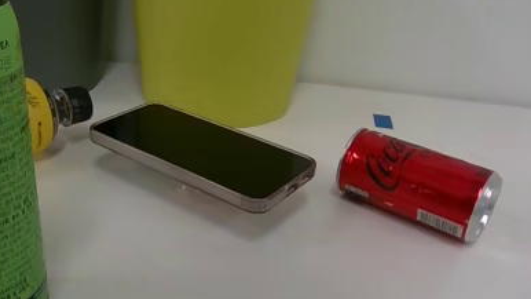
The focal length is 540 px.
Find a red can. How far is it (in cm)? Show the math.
Position in the image: (462, 200)
Edges: (340, 159), (492, 210)
Span in pixels = sqrt((492 - 340)**2 + (210 - 159)**2) = 160 px
Real span ~ 11.0 cm
Depth = focal length * real span / span in pixels = 540 * 11.0 / 160 = 37.1 cm
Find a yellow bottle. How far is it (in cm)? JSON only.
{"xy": [44, 112], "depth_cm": 41.6}
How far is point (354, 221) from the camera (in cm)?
39.7
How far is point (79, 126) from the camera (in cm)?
50.2
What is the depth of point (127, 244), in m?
0.35
